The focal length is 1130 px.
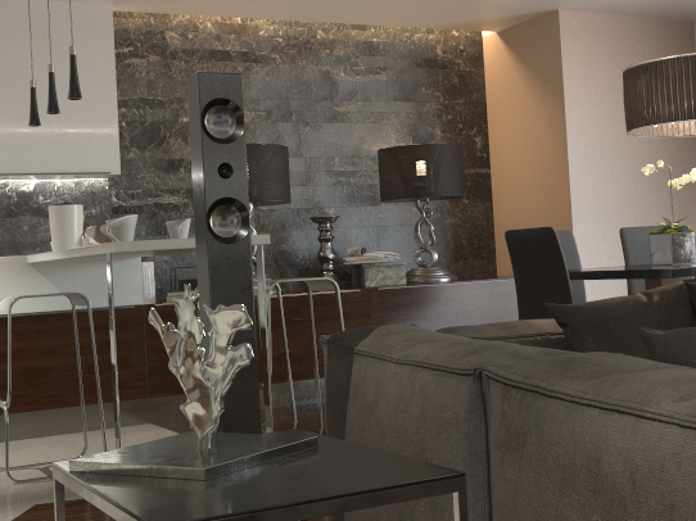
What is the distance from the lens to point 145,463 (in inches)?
69.5

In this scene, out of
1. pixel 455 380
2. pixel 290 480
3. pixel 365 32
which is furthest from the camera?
pixel 365 32

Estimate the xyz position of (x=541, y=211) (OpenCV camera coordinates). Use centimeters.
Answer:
(136, -35, 789)

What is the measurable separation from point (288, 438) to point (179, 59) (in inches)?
229

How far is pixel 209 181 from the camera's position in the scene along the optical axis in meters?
2.29

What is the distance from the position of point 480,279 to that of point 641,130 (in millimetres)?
2520

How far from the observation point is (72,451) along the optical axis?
5785mm

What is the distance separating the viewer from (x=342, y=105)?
26.0 feet

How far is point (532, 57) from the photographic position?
7.88 metres

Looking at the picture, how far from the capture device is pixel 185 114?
7.43 meters

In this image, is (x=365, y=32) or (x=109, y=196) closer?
(x=109, y=196)

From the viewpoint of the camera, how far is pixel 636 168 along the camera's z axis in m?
7.90

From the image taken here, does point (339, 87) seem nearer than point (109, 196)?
No

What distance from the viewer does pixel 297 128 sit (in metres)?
7.77

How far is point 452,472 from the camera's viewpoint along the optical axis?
161cm

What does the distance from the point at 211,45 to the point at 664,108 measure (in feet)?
11.4

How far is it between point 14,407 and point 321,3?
119 inches

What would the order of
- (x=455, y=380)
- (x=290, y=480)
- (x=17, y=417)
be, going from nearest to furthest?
(x=290, y=480), (x=455, y=380), (x=17, y=417)

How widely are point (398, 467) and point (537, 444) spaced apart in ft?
0.68

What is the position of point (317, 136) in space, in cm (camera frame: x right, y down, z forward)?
(-21, -86, 784)

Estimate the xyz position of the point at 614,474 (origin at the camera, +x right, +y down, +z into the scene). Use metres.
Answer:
(0.34, 0.27, 1.44)

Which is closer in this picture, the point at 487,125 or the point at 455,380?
the point at 455,380

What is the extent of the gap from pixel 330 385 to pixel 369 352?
0.88 feet
